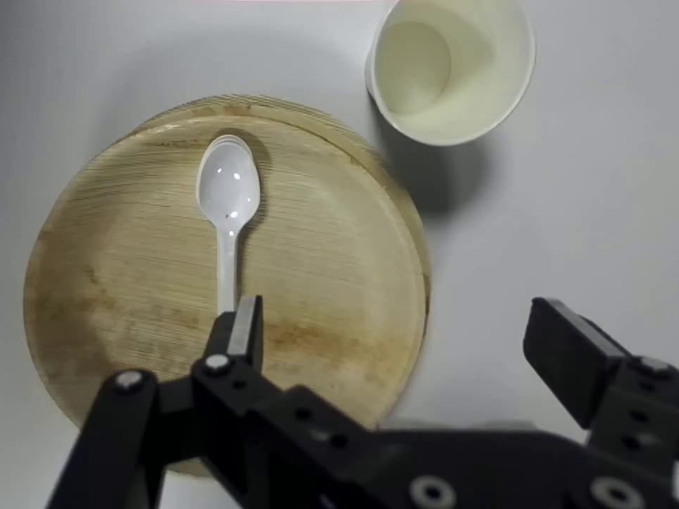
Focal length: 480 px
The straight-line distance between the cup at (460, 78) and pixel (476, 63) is 18 millimetres.
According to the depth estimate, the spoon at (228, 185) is 286 millimetres from the camera.
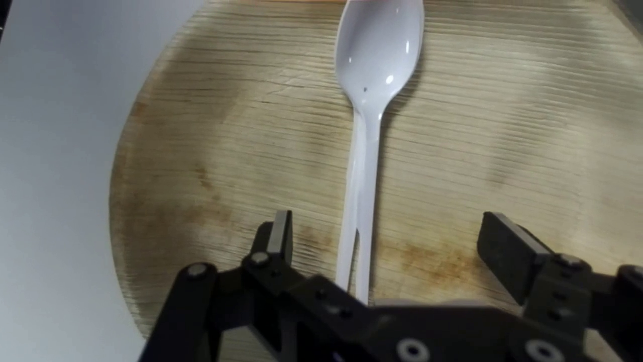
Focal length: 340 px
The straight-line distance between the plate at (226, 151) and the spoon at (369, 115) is 73 millimetres.
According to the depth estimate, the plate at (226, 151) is 173 millimetres from the camera.
